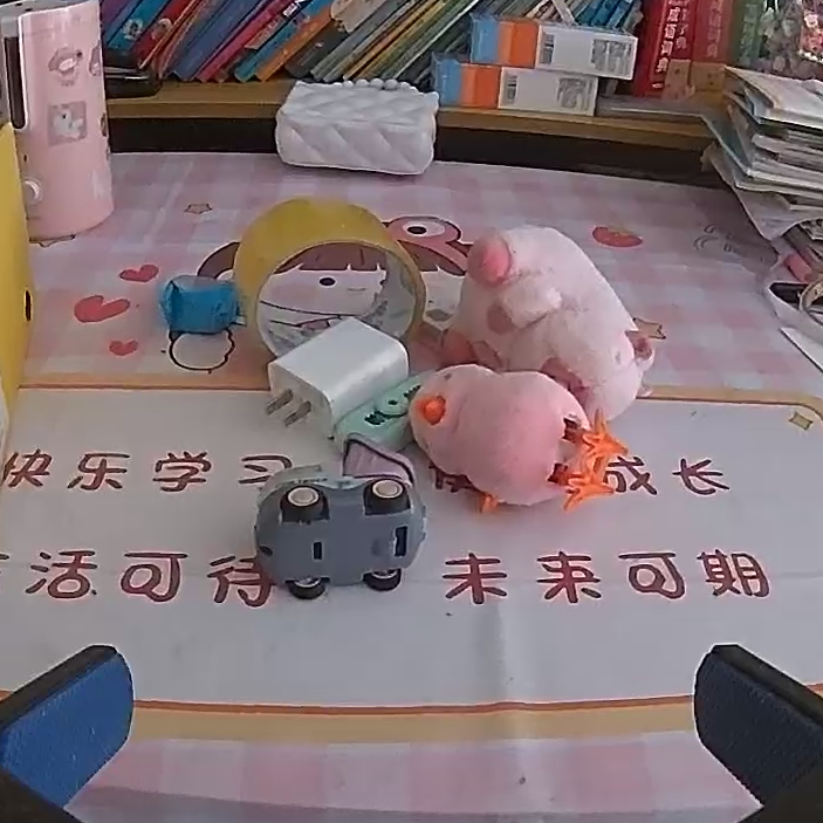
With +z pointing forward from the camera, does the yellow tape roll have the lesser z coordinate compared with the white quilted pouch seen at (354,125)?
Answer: yes
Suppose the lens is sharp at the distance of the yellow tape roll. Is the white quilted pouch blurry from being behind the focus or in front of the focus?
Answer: behind the focus
